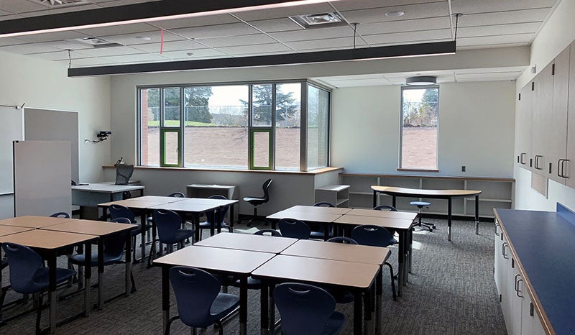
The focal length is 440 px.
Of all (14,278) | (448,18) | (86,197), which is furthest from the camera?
(86,197)

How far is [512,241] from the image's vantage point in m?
3.31

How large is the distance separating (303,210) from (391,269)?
1.57m

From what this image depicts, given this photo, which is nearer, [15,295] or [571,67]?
[571,67]

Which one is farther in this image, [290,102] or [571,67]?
[290,102]

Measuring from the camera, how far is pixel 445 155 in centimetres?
940

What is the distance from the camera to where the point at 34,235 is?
164 inches

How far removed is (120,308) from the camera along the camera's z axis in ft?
14.1

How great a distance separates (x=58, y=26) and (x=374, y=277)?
389 centimetres

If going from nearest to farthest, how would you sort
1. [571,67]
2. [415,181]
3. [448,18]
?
1. [571,67]
2. [448,18]
3. [415,181]

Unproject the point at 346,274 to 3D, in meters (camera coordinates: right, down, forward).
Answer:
(0.40, 0.72, 2.96)

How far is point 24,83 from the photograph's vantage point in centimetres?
807

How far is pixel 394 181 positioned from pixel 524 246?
6679 mm

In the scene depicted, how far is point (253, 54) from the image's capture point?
25.8ft

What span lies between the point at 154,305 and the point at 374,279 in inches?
96.8

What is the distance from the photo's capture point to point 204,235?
755cm

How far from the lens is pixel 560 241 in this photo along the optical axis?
131 inches

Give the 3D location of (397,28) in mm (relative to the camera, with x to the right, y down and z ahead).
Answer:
(1518, -1913, 6039)

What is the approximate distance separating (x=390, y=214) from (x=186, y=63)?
3713mm

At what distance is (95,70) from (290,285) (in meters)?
6.07

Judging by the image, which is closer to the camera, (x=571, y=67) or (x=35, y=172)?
(x=571, y=67)

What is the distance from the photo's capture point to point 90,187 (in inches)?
313

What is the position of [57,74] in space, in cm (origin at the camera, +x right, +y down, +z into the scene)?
(-458, -185, 873)
